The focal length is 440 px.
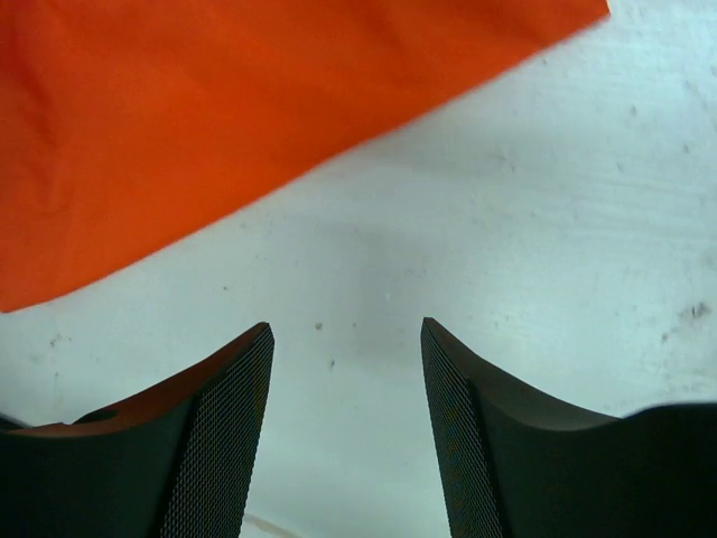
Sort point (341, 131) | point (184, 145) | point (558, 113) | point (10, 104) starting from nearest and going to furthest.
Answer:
point (558, 113), point (341, 131), point (184, 145), point (10, 104)

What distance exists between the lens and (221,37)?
0.224 m

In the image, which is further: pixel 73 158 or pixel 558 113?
pixel 73 158

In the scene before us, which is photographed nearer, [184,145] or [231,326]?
[184,145]

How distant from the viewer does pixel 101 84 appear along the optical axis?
26.0cm

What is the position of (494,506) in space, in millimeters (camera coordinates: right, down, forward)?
(21, 37, 69)

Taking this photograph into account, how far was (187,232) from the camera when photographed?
28.6 centimetres

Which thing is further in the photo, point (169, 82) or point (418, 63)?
point (169, 82)

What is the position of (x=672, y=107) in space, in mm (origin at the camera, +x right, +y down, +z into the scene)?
(129, -69, 180)

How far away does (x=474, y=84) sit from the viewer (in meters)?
0.200

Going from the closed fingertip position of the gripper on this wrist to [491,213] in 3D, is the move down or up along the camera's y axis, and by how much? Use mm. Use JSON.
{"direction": "up", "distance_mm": 49}

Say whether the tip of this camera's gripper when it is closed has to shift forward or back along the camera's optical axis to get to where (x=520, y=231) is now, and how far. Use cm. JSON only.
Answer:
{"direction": "forward", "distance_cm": 6.9}

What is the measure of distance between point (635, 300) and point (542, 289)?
4.2 centimetres

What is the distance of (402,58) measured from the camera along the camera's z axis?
203 mm

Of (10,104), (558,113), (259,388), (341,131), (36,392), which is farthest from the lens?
(36,392)

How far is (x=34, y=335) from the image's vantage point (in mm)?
387

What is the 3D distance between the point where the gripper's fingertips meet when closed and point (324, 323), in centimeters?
12.9

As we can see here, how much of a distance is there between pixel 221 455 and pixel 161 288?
246mm

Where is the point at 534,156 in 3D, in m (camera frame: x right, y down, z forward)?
(0.081, -0.054, 0.204)

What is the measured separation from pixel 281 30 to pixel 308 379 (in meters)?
0.207

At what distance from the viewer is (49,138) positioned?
290 mm

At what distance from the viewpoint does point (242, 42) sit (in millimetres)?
222

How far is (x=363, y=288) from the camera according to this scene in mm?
258

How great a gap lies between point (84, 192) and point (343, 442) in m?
0.247

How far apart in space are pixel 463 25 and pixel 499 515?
191mm

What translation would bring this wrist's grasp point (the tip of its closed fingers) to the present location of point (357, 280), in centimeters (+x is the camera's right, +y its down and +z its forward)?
(0.4, -1.5, 10.8)

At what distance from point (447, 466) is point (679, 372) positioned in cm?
17.3
